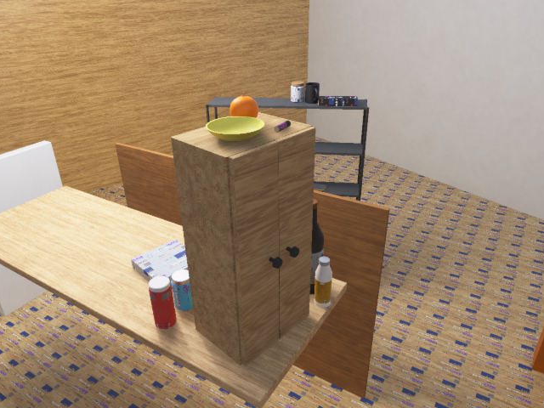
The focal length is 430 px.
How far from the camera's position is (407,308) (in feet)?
8.456

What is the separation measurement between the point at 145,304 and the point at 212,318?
298 mm

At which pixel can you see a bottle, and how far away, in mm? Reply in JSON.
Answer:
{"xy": [323, 283], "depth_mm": 1215}

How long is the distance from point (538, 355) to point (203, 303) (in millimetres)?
1869

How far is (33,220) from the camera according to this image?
1.737 m

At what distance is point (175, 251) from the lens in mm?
1459

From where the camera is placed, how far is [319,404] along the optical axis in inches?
78.77

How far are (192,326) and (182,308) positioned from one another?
72 millimetres

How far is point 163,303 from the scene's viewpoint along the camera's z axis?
113.6cm

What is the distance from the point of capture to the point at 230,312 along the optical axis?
1.007 meters

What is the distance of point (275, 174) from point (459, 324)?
6.610ft

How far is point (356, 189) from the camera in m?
2.369

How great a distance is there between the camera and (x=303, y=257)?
110.2 cm

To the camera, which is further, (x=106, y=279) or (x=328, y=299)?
(x=106, y=279)

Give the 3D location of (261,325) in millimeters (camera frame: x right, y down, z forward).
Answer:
(-27, 302, 1057)

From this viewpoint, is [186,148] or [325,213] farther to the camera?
[325,213]

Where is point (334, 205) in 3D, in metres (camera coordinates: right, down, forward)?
(0.243, 0.005, 1.667)

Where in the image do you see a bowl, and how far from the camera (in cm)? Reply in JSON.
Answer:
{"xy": [235, 127], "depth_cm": 95.0}

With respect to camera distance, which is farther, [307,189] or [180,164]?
[307,189]

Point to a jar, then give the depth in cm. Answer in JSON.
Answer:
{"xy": [181, 290], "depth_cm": 120.5}
